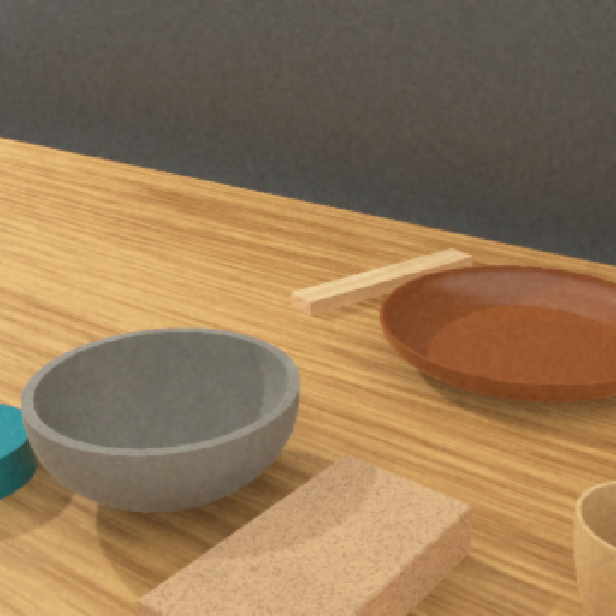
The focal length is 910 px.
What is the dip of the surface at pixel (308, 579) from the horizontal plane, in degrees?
roughly 0°
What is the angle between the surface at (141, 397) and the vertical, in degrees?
roughly 39°
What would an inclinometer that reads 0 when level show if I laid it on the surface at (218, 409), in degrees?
roughly 43°
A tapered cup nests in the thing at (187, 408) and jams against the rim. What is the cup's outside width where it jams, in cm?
roughly 10.5 cm
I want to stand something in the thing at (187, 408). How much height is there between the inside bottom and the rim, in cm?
roughly 4.4 cm
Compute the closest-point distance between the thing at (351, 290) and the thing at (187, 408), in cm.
roughly 13.6 cm
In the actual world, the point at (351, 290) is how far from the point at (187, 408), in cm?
roughly 18.2 cm
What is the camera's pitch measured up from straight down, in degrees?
roughly 67°
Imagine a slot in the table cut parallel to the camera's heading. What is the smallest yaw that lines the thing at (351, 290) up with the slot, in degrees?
roughly 54°
